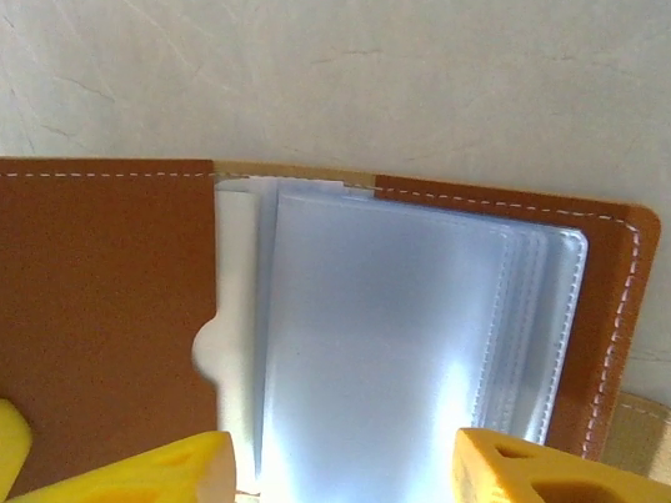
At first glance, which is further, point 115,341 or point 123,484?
point 115,341

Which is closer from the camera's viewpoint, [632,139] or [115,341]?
[632,139]

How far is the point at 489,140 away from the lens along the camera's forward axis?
4.24 inches

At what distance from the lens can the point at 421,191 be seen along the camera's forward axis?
110mm

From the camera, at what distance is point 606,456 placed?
109 mm

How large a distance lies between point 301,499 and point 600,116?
119 mm

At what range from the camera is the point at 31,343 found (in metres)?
0.12

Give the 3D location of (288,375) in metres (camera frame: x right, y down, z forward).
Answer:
(-0.013, 0.033, 0.128)

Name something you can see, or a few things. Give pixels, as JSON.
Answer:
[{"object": "clear sleeves", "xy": [377, 371]}]

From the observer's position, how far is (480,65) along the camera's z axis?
10.6 centimetres

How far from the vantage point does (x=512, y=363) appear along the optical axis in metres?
0.11

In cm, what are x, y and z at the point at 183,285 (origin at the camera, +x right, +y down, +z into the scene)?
(-3.9, 0.9, 12.6)

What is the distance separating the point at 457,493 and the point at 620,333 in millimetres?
46

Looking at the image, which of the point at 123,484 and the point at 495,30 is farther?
the point at 495,30

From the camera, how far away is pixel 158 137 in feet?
0.47

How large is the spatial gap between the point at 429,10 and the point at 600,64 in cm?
3.7

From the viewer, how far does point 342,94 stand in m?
0.12

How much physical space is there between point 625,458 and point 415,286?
2.41 inches
